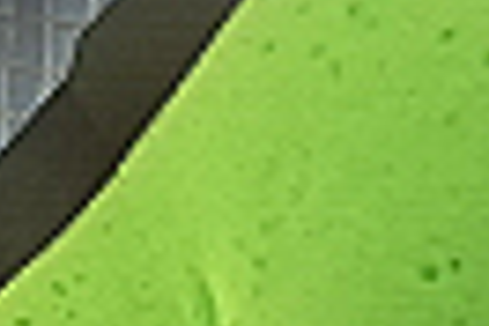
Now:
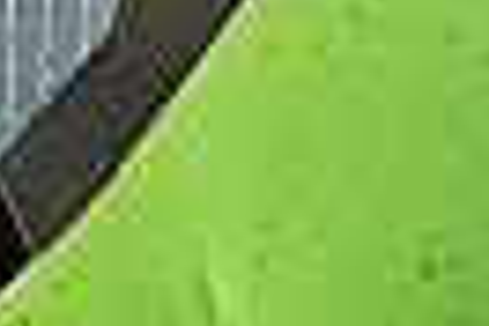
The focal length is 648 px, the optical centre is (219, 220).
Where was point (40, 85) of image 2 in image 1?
[4, 122]
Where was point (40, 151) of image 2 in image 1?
[0, 192]
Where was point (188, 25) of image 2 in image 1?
[146, 74]
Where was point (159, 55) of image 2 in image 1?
[117, 104]
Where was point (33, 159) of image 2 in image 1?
out of view
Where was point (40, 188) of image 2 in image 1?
out of view
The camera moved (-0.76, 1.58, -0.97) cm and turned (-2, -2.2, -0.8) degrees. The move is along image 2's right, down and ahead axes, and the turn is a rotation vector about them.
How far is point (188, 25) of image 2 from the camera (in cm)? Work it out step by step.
Match in image 1: (146, 74)
Lens distortion: small
Without the rotation = (146, 74) rotated by (2, 2.2, 0.8) degrees = (173, 50)
Parallax in y = 50 - 25 = 25 px
Pixels from centre = 50 - 220 = -170 px
Depth = (focal length * move down - pixels from centre * move ahead) / parallax = (648 * 1.58 - (-170) * (-0.97)) / 25 = (1023.84 - 164.9) / 25 = 858.94 / 25 = 34.4 cm
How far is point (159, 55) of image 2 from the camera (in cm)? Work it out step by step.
Match in image 1: (117, 104)
Lens distortion: small
Without the rotation = (117, 104) rotated by (2, 2.2, 0.8) degrees = (144, 80)
Parallax in y = 80 - 55 = 25 px
Pixels from centre = 80 - 220 = -140 px
Depth = (focal length * move down - pixels from centre * move ahead) / parallax = (648 * 1.58 - (-140) * (-0.97)) / 25 = (1023.84 - 135.8) / 25 = 888.04 / 25 = 35.5 cm
